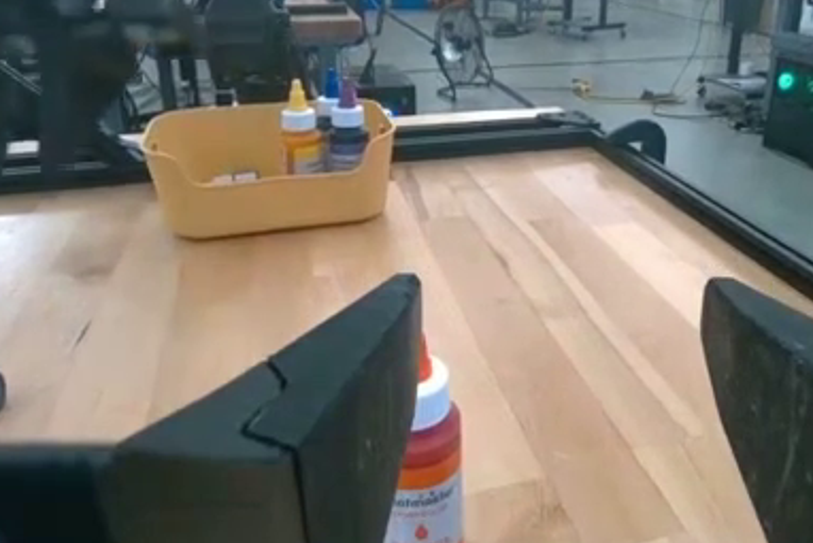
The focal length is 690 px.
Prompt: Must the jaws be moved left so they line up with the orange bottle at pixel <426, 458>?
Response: yes

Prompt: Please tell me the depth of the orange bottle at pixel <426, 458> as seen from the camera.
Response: 23.9 cm

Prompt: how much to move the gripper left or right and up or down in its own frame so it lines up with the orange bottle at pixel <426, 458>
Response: 3.6 cm left, then 11.3 cm down

